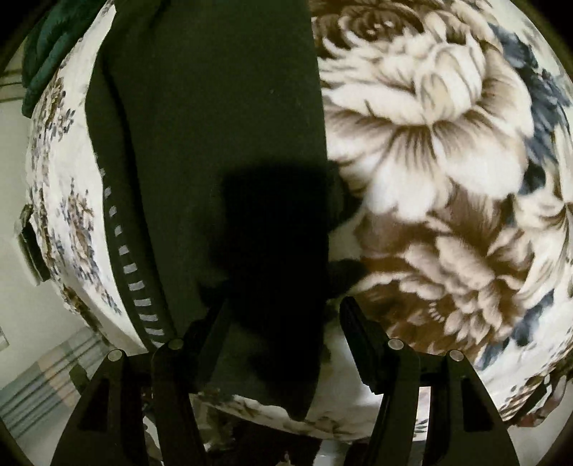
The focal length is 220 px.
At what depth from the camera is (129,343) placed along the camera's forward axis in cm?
32.3

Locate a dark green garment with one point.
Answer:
[222, 125]

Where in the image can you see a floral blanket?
(448, 161)

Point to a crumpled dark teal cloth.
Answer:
(43, 47)
